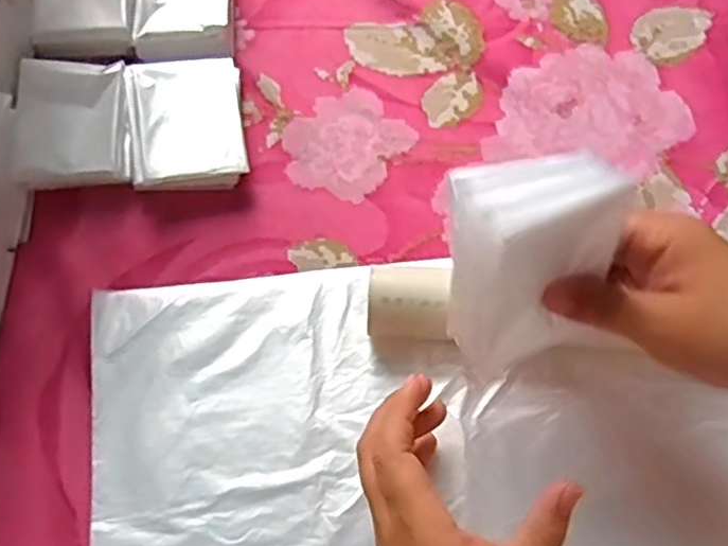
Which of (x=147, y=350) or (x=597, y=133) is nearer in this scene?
(x=147, y=350)

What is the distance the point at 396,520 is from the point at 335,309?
0.451 ft

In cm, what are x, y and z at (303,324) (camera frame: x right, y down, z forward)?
(-3.5, 3.0, 39.5)

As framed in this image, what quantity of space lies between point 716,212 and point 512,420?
18.9cm

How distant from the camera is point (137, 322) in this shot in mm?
395

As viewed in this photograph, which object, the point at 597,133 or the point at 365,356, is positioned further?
the point at 597,133

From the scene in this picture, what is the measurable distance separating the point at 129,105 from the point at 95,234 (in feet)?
0.271

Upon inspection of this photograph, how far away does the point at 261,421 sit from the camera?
374 millimetres

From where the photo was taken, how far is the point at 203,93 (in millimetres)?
431

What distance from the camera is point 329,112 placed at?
456 millimetres

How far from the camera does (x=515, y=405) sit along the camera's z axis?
374 mm

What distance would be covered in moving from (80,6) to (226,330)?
0.246 metres

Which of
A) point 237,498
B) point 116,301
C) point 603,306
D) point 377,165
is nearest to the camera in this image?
point 603,306

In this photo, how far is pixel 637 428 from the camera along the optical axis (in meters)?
0.371

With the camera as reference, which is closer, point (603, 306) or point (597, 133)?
point (603, 306)

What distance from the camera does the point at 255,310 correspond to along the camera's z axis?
0.398 m

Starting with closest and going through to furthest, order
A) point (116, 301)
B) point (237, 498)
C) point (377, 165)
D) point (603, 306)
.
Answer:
point (603, 306) < point (237, 498) < point (116, 301) < point (377, 165)

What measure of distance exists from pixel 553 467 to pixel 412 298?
0.384 ft

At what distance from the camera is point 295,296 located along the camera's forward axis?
0.402 m

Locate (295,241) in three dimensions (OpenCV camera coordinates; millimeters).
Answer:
(-42, -19, 419)

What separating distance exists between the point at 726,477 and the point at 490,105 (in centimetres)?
26.5

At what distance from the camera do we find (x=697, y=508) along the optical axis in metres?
0.358

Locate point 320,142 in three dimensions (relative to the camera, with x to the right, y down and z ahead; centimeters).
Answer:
(-2.8, -8.5, 44.7)
